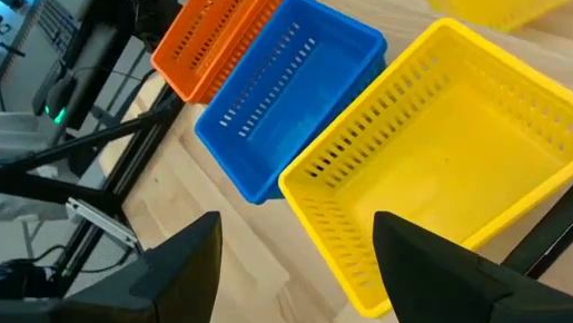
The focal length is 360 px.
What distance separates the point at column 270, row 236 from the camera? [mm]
It's 513mm away.
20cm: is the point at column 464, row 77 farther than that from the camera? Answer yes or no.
yes
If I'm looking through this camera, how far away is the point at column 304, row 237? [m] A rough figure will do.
The camera is 0.48m from the point at column 304, row 237.
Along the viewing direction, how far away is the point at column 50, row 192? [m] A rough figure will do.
Its depth is about 0.64m.
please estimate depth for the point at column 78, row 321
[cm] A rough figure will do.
Estimated at 4cm.
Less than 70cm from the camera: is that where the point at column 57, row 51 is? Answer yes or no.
no
